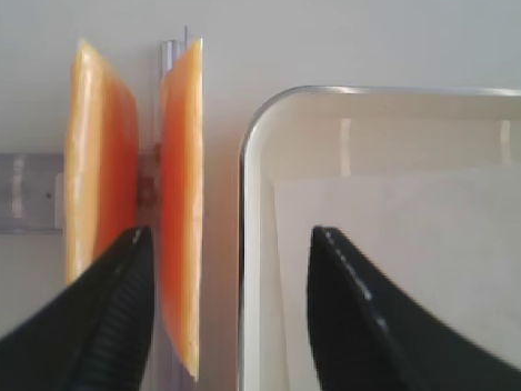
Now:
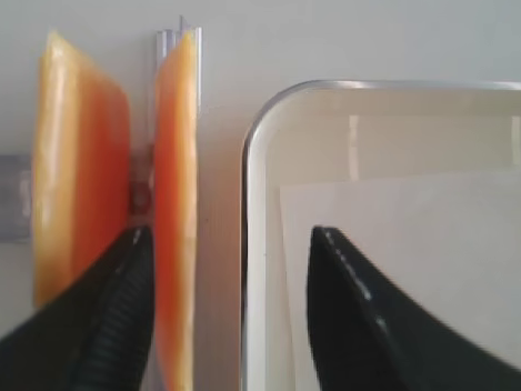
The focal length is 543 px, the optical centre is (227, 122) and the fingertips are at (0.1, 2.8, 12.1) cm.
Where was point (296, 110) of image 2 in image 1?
[289, 112]
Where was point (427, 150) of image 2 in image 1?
[415, 150]
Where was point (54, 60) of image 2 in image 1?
[84, 63]
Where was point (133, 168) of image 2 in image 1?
[141, 165]
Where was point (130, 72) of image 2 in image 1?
[137, 79]
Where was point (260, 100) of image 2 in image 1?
[255, 103]
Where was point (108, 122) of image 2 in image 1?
[122, 121]
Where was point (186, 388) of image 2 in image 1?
[193, 344]
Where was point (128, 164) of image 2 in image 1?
[137, 161]
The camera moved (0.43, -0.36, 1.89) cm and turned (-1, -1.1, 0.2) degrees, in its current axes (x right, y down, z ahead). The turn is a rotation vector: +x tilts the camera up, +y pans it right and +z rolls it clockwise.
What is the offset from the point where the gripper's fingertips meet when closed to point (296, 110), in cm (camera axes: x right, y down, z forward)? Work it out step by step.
Same point in image 1: (289, 112)
Lens distortion: small
With the camera's turn undone = (289, 112) rotated by (1, 1.1, -0.2) degrees = (300, 102)
Parallax in y = 102 − 110 = -8 px, too small to triangulate
Depth by eye ≈ 21.1 cm
Right of the camera = (x − centre x) × depth ÷ focal length = (296 − 227) × 21.1 ÷ 543 = 2.7 cm
Down from the camera = (y − centre y) × depth ÷ focal length = (110 − 122) × 21.1 ÷ 543 = -0.5 cm
From the fingertips = (right, down, depth) − fingertips = (2.7, -0.5, 21.1) − (0.1, 2.8, 12.1) = (2.6, -3.3, 9.0) cm
Between the fingers? no
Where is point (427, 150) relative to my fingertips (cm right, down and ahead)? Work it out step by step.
Same point in image 1: (415, 150)
Lens distortion: small
With the camera's turn undone = (415, 150) rotated by (1, 1.1, -0.2) degrees = (427, 140)
Parallax in y = 140 − 150 = -10 px
Pixels from centre = 140 − 122 = 18 px
Depth = (focal length × move down − pixels from centre × move ahead) ÷ parallax = (543 × (-0.36) − 18 × 1.89) ÷ (-10) = (-195.48 − 34.02) ÷ (-10) = -229.5 ÷ (-10) = 22.9 cm
Right of the camera = (x − centre x) × depth ÷ focal length = (427 − 227) × 22.9 ÷ 543 = 8.4 cm
Down from the camera = (y − centre y) × depth ÷ focal length = (150 − 122) × 22.9 ÷ 543 = 1.2 cm
From the fingertips = (right, down, depth) − fingertips = (8.4, 1.2, 22.9) − (0.1, 2.8, 12.1) = (8.3, -1.6, 10.8) cm
Between the fingers? no
